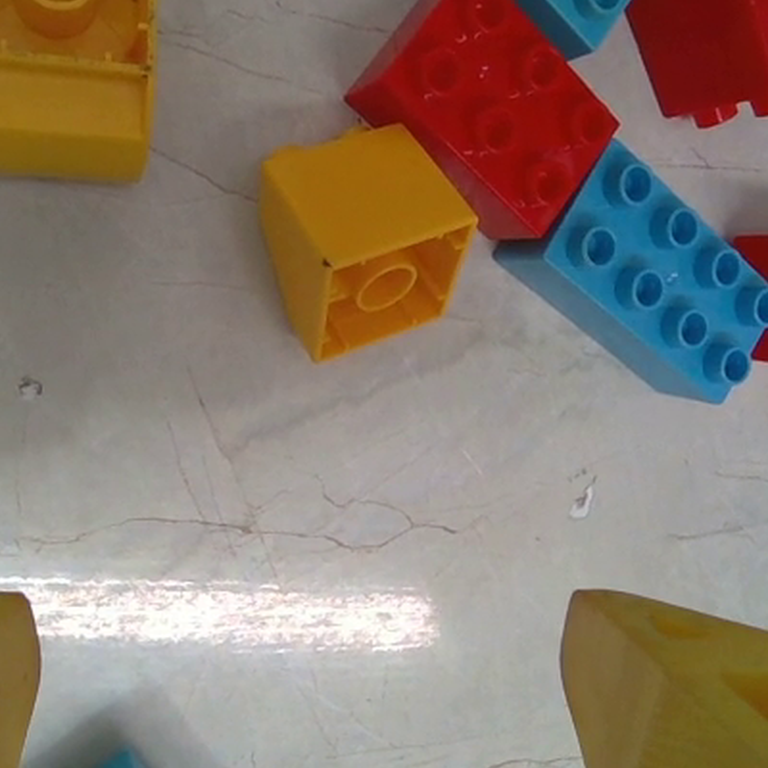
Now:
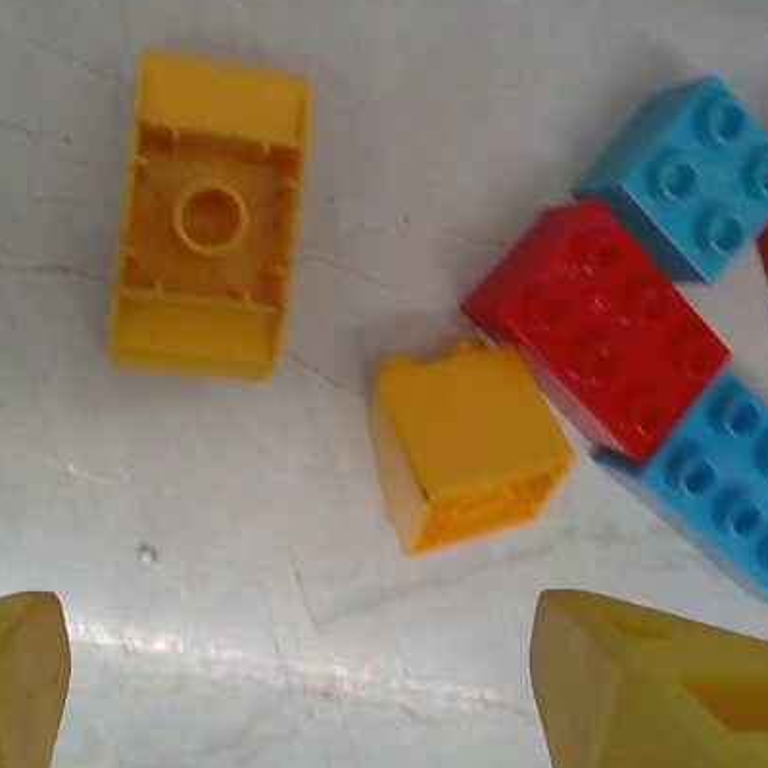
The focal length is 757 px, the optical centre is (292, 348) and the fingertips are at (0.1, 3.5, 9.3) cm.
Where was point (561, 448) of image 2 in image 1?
[463, 211]
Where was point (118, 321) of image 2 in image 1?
out of view
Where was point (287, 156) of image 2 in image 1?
out of view
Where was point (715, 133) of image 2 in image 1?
out of view
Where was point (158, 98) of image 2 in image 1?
out of view
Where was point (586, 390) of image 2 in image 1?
[482, 160]
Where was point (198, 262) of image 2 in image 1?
[48, 24]
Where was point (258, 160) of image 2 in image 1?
out of view
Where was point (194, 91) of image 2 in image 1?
out of view
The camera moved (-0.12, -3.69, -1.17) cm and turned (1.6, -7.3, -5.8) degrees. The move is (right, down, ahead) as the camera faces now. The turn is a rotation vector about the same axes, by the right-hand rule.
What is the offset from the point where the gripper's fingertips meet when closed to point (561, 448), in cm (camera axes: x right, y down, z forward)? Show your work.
Same point in image 1: (463, 211)
Lens distortion: small
Corrected for the turn = (463, 211) rotated by (-1.6, 7.3, 5.8) degrees = (579, 251)
Shift in y = 251 − 448 = -197 px
Pixels from centre = 251 − 348 = -97 px
Depth = (focal length × move down − pixels from centre × move ahead) ÷ shift = (757 × (-3.69) − (-97) × (-1.17)) ÷ (-197) = (-2793.33 − 113.49) ÷ (-197) = -2906.82 ÷ (-197) = 14.8 cm
Right of the camera = (x − centre x) × depth ÷ focal length = (561 − 292) × 14.8 ÷ 757 = 5.3 cm
Down from the camera = (y − centre y) × depth ÷ focal length = (448 − 348) × 14.8 ÷ 757 = 2.0 cm
Offset = (right, down, depth) − fingertips = (5.3, 2.0, 14.8) − (0.1, 3.5, 9.3) = (5.2, -1.5, 5.5) cm
If I closed now, would that point be between the fingertips? no
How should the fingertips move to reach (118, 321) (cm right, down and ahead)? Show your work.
Same point in image 1: out of view, so can't triangulate
Estimated depth ≈ 13.6 cm
Right of the camera = (x − centre x) × depth ÷ focal length = (118 − 292) × 13.6 ÷ 757 = -3.1 cm
Down from the camera = (y − centre y) × depth ÷ focal length = (321 − 348) × 13.6 ÷ 757 = -0.5 cm
Offset = (right, down, depth) − fingertips = (-3.1, -0.5, 13.6) − (0.1, 3.5, 9.3) = (-3.2, -4.0, 4.3) cm
If I closed now, would that point be between the fingertips? no
